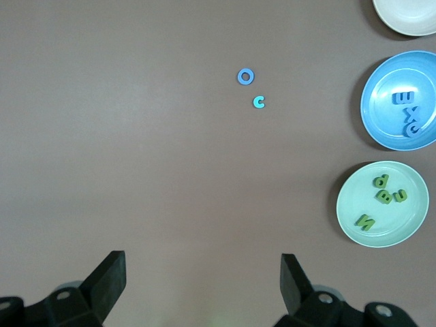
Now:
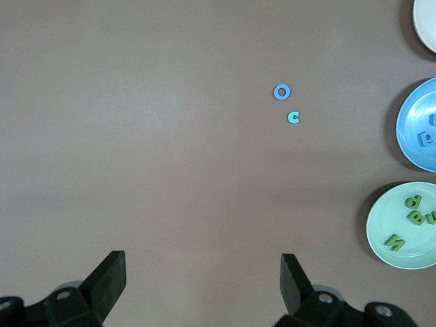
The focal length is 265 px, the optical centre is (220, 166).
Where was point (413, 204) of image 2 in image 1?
[381, 183]
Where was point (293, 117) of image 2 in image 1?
[259, 102]
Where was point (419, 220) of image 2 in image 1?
[387, 199]
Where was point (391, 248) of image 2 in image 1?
[362, 228]
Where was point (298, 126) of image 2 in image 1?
[264, 110]
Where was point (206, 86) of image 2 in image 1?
[168, 73]
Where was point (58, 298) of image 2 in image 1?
on the gripper
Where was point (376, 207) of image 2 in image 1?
[345, 188]
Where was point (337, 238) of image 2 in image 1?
[309, 221]
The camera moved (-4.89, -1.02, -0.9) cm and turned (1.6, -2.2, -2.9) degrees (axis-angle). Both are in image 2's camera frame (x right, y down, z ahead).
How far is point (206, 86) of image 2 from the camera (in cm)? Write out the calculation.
In image 1: (168, 73)
Lens distortion: small
With the camera's turn undone = (168, 73) rotated by (-1.6, 2.2, 2.9) degrees = (183, 80)
Shift in x = 183 - 206 = -23 px
Pixels from centre = 183 - 220 = -37 px
Depth = (focal length · move right - pixels from centre · move ahead) / shift = (265 · (-4.89) - (-37) · (-0.9)) / (-23) = (-1295.85 - 33.3) / (-23) = -1329.15 / (-23) = 57.8 cm
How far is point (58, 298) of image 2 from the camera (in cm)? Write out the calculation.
In image 1: it moves with the camera, so can't triangulate
Depth by eye ≈ 10.3 cm
